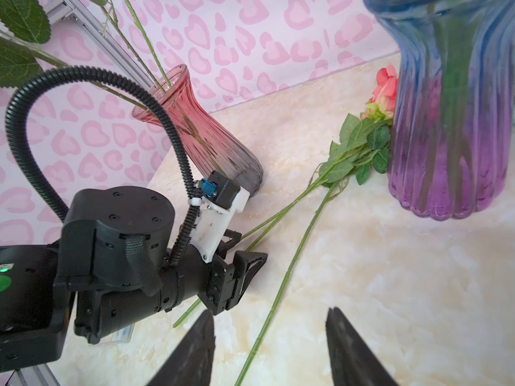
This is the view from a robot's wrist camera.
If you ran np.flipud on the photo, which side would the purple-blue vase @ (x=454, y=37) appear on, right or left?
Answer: right
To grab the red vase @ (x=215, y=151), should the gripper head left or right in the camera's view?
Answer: left
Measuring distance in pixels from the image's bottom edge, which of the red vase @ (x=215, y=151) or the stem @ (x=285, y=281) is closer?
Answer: the stem
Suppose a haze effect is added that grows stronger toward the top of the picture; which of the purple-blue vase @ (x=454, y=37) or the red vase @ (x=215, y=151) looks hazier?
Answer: the purple-blue vase
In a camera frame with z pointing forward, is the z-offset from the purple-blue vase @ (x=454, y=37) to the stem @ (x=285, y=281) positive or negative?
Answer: positive
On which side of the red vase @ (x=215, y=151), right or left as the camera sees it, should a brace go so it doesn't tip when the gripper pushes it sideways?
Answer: left
